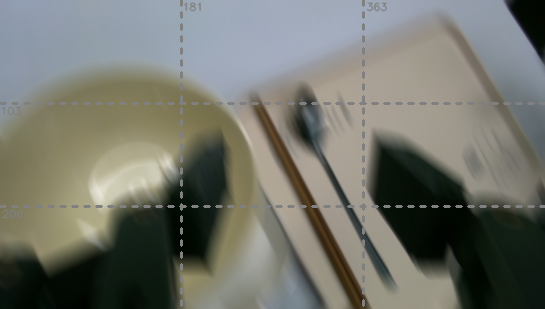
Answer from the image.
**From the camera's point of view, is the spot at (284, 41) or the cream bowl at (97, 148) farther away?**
The spot at (284, 41).

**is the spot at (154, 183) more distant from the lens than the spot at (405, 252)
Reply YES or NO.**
NO.

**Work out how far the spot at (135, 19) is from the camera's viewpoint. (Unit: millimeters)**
About 224 mm.

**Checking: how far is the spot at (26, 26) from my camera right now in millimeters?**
About 193 mm.

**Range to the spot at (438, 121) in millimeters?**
About 335 mm.

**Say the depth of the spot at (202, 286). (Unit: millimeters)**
About 131 mm.

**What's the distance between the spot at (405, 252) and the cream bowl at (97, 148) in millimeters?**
About 270 mm.

